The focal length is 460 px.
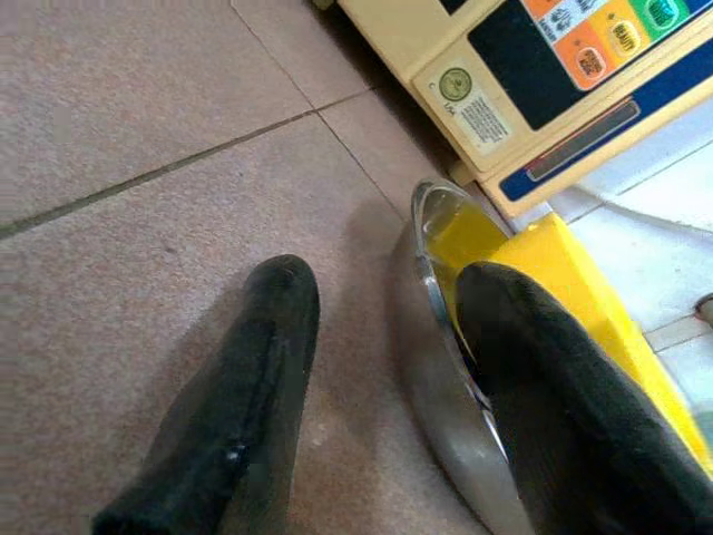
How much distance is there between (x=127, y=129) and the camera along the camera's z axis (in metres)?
0.114

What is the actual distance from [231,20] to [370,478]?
189 millimetres

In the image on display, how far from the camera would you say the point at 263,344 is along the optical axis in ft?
0.230

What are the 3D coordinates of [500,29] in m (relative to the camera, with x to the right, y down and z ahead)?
(0.081, -0.136, 0.253)

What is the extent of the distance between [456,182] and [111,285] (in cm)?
28.1

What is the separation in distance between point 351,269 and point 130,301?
85mm

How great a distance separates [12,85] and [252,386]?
8.8 cm

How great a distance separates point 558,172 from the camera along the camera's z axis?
0.290 m

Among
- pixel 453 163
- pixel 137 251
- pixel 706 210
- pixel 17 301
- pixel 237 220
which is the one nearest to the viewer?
pixel 17 301

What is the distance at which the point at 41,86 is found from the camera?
0.101m

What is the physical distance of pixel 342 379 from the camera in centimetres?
12.7

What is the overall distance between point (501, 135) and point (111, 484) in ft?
0.903

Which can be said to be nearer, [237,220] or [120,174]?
[120,174]

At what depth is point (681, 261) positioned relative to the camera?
0.462 meters

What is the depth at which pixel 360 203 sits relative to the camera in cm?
19.8

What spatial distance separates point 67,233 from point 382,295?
10.7 cm

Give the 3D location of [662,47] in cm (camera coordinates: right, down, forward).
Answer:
(16.7, -12.1, 24.3)

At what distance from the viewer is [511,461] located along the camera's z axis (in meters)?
0.079

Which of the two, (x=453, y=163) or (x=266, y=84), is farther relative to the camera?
(x=453, y=163)

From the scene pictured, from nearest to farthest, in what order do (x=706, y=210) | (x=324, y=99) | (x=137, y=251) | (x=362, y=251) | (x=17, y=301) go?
(x=17, y=301) → (x=137, y=251) → (x=362, y=251) → (x=324, y=99) → (x=706, y=210)

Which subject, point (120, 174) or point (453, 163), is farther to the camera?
point (453, 163)

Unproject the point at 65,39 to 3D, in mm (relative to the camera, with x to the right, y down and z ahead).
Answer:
(-75, -58, 114)

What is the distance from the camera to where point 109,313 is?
0.086m
